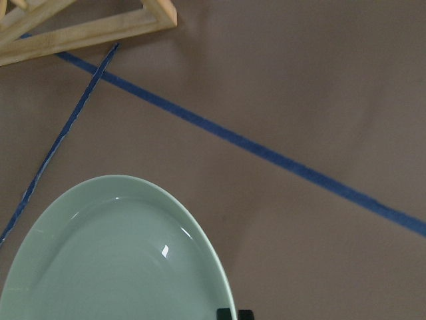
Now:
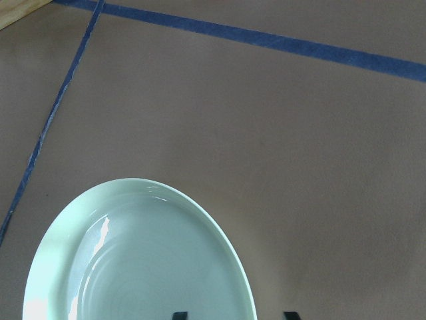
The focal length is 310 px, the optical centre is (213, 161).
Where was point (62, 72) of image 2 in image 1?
[61, 123]
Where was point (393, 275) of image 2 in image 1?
out of view
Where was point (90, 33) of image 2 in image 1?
[89, 93]
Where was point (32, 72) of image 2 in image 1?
[31, 115]
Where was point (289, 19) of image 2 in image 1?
[253, 126]
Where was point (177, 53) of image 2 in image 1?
[164, 131]
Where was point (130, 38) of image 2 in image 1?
[125, 108]
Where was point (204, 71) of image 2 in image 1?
[185, 152]
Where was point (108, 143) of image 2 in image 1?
hidden
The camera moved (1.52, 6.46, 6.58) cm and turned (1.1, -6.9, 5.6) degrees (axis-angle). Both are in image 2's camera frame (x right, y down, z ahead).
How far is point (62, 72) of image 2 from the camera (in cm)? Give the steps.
Same point in image 1: (61, 123)
Lens distortion: small
With the camera's turn undone = (61, 123) rotated by (-1.1, 6.9, -5.6) degrees = (103, 143)
Parallax in y = 143 - 72 = 71 px
Pixels from centre = 143 - 161 = -18 px
Depth = (focal length * move down - pixels from centre * move ahead) / parallax = (310 * 6.46 - (-18) * 6.58) / 71 = (2002.6 - (-118.44)) / 71 = 2121.04 / 71 = 29.9 cm
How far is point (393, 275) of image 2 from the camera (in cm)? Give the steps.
Same point in image 1: out of view, so can't triangulate
Depth by eye: about 16.0 cm
